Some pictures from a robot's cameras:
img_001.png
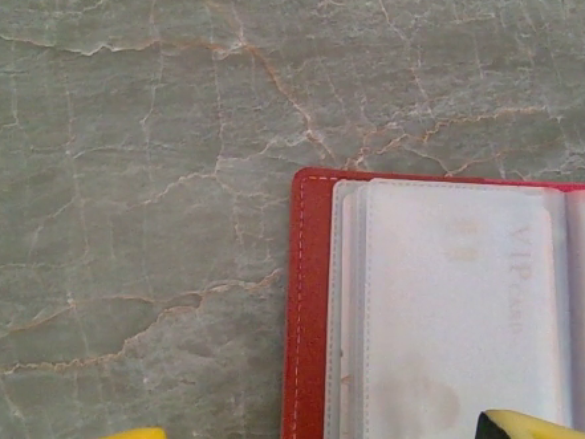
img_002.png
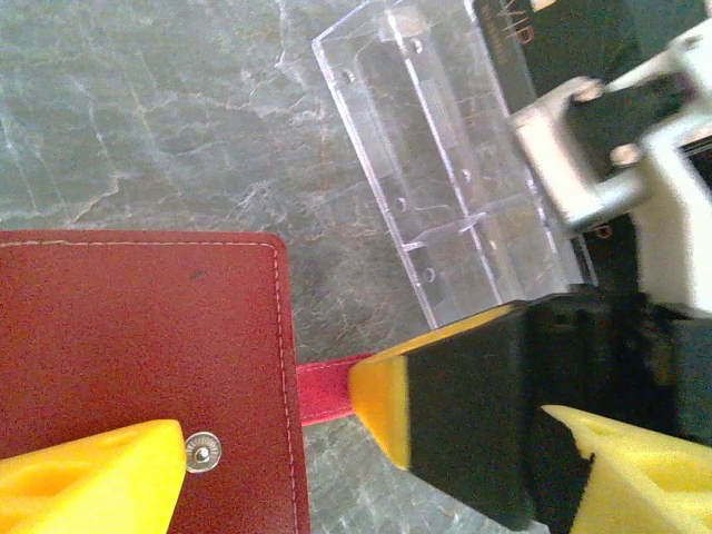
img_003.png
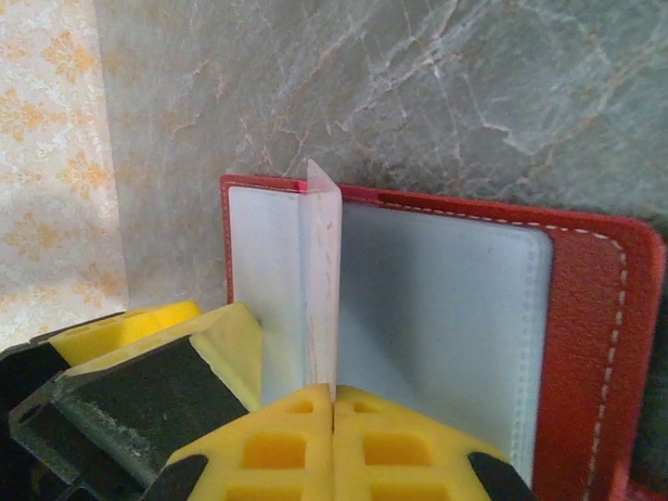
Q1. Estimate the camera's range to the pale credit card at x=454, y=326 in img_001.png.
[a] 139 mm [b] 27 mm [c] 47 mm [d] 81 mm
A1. [a]

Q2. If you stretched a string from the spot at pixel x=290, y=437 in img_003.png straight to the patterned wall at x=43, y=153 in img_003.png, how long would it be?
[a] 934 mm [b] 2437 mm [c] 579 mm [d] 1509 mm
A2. [c]

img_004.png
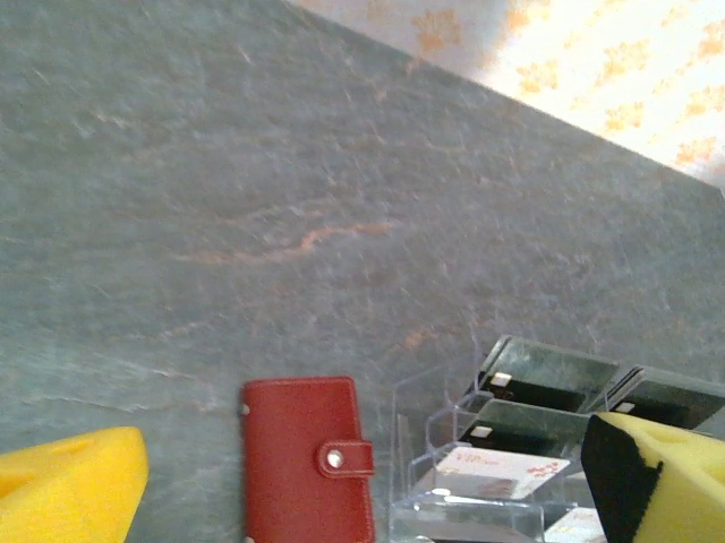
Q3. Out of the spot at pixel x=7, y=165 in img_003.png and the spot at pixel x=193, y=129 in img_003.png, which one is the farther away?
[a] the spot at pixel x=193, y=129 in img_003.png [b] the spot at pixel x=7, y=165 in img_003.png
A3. [b]

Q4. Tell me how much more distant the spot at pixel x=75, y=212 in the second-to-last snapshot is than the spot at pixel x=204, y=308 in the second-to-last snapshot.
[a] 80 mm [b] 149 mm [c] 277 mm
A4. [c]

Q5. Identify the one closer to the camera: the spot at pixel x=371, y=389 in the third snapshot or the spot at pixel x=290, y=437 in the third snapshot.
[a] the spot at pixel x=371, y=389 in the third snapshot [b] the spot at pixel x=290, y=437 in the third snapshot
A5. [b]

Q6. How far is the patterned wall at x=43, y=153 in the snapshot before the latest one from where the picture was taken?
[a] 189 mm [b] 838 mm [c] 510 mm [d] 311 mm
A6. [c]

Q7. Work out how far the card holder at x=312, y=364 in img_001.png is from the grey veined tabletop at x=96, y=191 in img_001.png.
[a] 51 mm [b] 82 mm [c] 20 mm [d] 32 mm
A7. [b]

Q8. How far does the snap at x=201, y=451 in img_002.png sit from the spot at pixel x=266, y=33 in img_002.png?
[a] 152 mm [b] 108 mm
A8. [a]

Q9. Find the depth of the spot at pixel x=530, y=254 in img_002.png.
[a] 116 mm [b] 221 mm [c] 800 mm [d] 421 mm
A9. [b]

